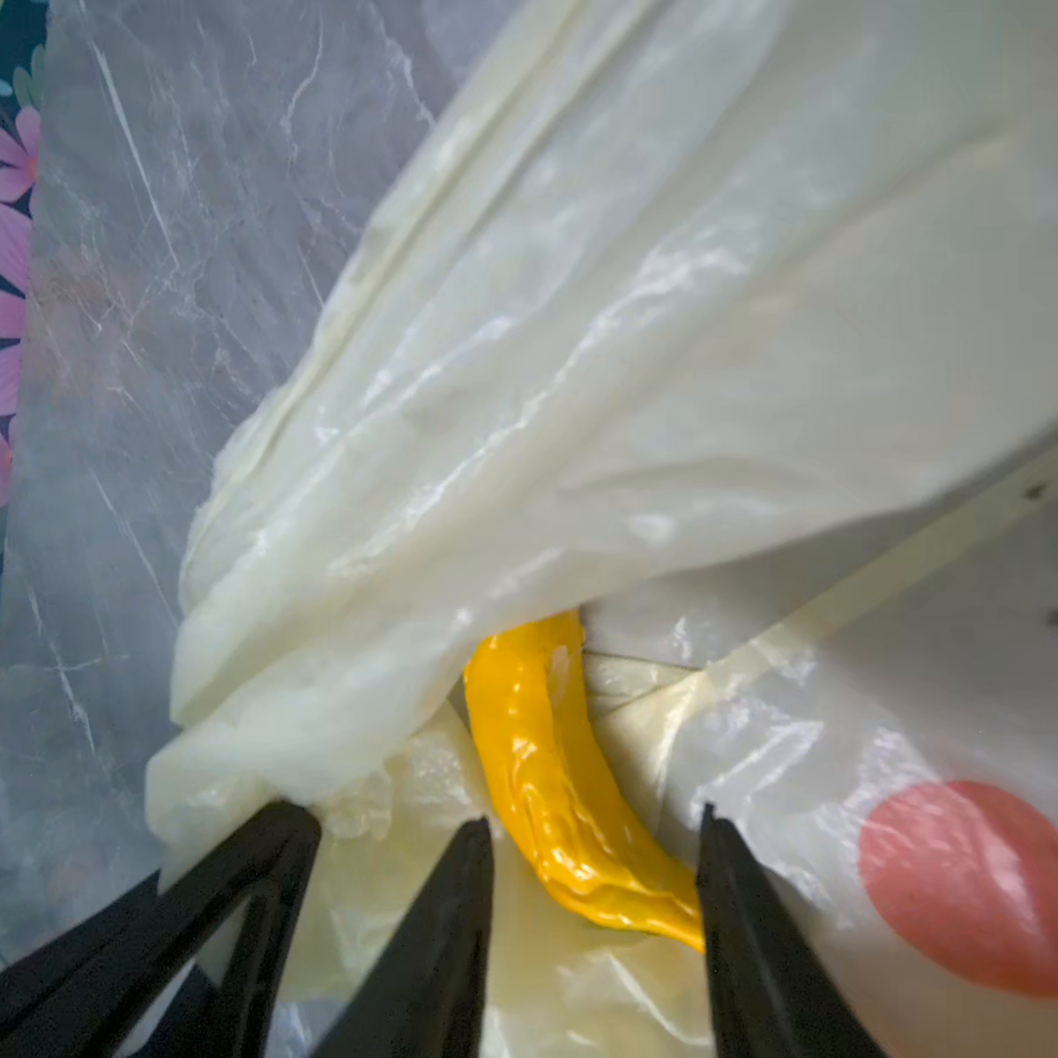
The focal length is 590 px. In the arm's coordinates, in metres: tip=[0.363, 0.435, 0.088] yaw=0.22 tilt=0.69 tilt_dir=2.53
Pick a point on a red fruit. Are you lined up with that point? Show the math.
Red fruit: at (966, 865)
Where the gripper would land if lowered straight down: (710, 724)
Gap right in the picture ≈ 0.056 m
Gap up in the picture ≈ -0.021 m
Picture right, in the arm's axes = (cos(yaw), sin(yaw)) = (cos(0.22), sin(0.22)) = (0.976, 0.218)
Picture up, in the arm's axes = (-sin(yaw), cos(yaw)) = (-0.218, 0.976)
Move = gap right × picture right + gap up × picture up = 0.056 × (0.976, 0.218) + (-0.021) × (-0.218, 0.976) = (0.059, -0.008) m
New position = tip + move = (0.363, 0.435) + (0.059, -0.008) = (0.422, 0.427) m
Distance to move = √(0.059² + (-0.008)²) = 0.060 m
Lined up (within 0.02 m)? 0.060 ≥ 0.02, so no
